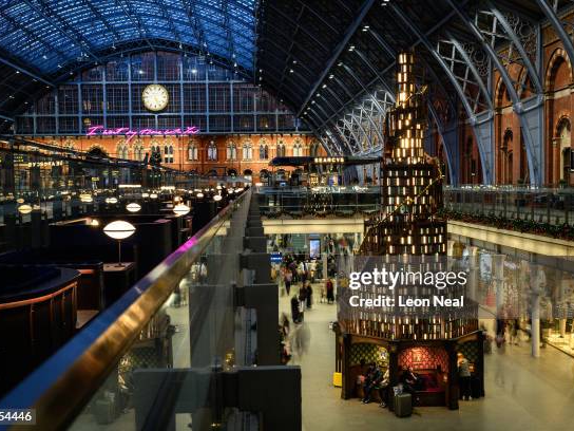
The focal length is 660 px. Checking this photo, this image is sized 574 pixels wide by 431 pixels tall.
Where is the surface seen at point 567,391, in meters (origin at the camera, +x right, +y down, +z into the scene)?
(7.84, 4.92, 18.52)

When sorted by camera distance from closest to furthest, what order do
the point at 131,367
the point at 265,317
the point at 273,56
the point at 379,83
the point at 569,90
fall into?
the point at 131,367
the point at 265,317
the point at 569,90
the point at 379,83
the point at 273,56

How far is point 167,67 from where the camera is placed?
7770 centimetres

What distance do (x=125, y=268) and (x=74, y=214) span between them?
6661mm

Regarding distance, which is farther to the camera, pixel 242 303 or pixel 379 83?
pixel 379 83

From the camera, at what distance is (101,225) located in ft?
58.9

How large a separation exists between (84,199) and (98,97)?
62.0 metres

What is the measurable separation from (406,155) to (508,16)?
10202mm

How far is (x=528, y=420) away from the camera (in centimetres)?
1631

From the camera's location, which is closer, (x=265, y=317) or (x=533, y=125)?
(x=265, y=317)

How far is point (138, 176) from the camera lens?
2731 centimetres

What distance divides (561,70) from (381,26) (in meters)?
13.4

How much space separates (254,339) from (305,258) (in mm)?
37851

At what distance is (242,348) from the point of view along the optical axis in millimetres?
4582

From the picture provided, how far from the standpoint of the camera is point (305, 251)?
44426 millimetres

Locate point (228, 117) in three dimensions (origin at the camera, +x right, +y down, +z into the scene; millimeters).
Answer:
(-7106, -11841, 79728)

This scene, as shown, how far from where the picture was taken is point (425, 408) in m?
19.0

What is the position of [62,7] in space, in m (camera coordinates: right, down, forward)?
(-20.82, -19.25, 60.83)

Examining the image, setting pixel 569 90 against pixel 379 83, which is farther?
pixel 379 83

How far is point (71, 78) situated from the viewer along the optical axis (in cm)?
7861

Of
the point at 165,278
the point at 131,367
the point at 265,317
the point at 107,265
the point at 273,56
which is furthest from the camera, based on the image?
the point at 273,56

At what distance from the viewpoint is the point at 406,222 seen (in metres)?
21.4

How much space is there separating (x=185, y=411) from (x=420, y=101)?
2168 cm
